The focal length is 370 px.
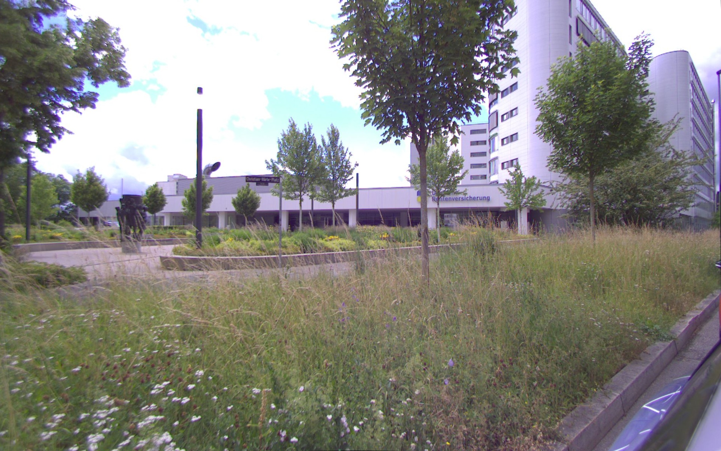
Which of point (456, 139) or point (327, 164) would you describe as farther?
point (327, 164)

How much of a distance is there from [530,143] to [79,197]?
157 ft

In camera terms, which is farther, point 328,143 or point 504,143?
point 504,143

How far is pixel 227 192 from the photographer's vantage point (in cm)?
5164

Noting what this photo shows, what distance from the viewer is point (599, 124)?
11034 mm

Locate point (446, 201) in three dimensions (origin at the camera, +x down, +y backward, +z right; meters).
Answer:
(-2.12, -42.34, 10.30)

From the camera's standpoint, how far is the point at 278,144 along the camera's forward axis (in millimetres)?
21621

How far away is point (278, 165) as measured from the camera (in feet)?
68.7

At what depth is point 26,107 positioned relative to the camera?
1052 cm

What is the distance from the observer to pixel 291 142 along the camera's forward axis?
20.8m

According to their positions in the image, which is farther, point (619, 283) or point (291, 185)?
point (291, 185)

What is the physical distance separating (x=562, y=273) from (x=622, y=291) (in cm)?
103

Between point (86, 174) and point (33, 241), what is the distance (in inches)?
382

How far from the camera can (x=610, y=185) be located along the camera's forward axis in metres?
19.3

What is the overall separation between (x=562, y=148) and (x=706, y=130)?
94.1 m

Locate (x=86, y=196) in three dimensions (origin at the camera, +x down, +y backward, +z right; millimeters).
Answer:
(-1928, -30112, -21735)

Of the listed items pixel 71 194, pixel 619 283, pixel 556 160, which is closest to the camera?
pixel 619 283

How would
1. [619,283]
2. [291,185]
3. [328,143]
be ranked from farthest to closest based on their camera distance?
[328,143]
[291,185]
[619,283]

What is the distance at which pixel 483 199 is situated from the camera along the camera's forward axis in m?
41.1

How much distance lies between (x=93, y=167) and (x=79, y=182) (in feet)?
5.60

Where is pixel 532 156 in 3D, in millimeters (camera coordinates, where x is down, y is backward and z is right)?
(-7698, -46310, 21965)

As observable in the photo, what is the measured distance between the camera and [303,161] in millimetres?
19784

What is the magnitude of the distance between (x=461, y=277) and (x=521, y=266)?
148cm
